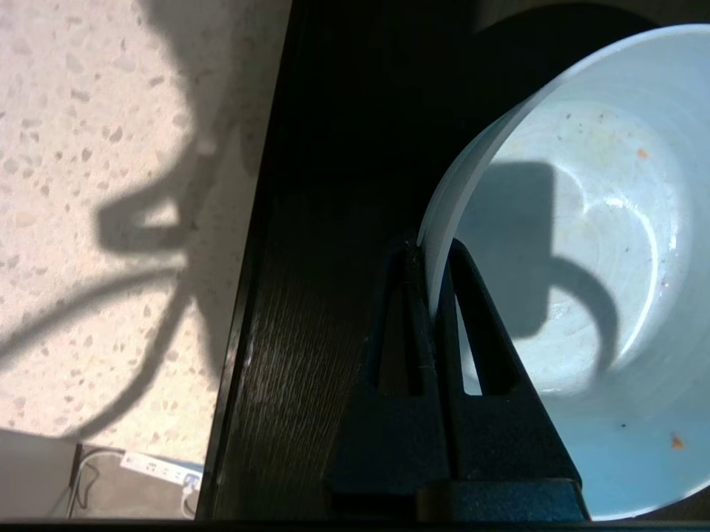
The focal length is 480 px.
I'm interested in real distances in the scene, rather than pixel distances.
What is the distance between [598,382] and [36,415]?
200mm

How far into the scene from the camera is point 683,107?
124mm

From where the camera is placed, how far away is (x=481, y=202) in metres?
0.151

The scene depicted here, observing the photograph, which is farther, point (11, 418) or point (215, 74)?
point (11, 418)

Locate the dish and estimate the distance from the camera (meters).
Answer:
(685, 309), 0.151 meters

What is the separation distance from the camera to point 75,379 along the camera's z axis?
174mm

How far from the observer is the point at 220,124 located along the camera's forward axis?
0.482 ft

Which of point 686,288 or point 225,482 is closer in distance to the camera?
point 686,288

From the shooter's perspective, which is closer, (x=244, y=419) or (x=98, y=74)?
(x=98, y=74)

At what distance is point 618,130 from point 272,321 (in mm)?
125

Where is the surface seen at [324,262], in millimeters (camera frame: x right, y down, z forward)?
(-10, -1, 161)

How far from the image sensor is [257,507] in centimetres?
19.2

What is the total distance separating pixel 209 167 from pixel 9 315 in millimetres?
84

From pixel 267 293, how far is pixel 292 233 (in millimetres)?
23

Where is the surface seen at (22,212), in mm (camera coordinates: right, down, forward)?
(-102, -16, 153)

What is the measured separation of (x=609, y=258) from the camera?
0.511ft

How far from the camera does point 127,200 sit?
0.505 feet

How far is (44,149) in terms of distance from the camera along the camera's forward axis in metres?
0.147
